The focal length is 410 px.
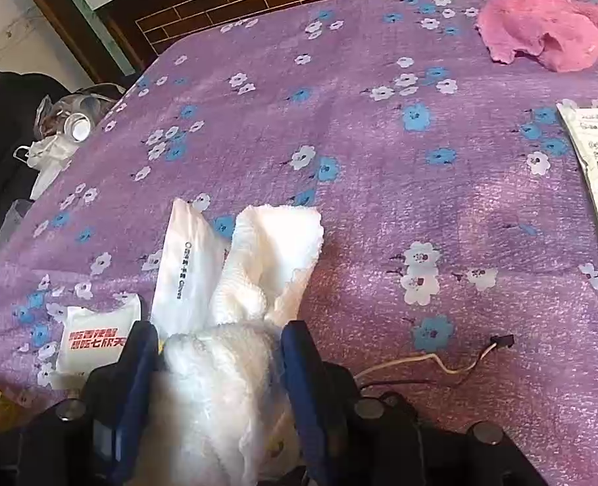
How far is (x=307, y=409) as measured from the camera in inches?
3.30

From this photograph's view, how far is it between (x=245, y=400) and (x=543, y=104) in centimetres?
30.1

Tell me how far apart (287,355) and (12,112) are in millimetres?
1385

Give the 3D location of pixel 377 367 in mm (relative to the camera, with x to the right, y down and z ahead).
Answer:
(40, 61, 193)

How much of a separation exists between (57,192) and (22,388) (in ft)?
0.84

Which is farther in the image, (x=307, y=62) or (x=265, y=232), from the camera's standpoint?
(x=307, y=62)

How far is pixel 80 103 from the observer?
0.99 meters

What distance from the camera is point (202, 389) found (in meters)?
0.10

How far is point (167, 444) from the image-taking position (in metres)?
0.09

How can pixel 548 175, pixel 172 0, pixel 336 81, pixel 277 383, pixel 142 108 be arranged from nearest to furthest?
pixel 277 383
pixel 548 175
pixel 336 81
pixel 142 108
pixel 172 0

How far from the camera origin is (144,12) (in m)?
1.09

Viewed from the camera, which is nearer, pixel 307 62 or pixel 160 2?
pixel 307 62

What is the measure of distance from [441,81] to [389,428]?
31.7cm

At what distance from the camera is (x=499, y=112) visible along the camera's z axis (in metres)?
0.27

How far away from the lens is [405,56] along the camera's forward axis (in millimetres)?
357

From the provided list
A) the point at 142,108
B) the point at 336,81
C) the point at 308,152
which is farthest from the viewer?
the point at 142,108

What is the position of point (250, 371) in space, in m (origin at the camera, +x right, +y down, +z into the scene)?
(-0.012, 0.034, 0.103)

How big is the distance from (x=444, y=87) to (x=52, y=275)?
392mm

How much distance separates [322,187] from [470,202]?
10.5 centimetres

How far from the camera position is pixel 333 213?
0.879 ft

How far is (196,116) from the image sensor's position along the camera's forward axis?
0.42m

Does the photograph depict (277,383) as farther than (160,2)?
No

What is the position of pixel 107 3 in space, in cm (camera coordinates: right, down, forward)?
(-60.1, -80.1, 105.7)
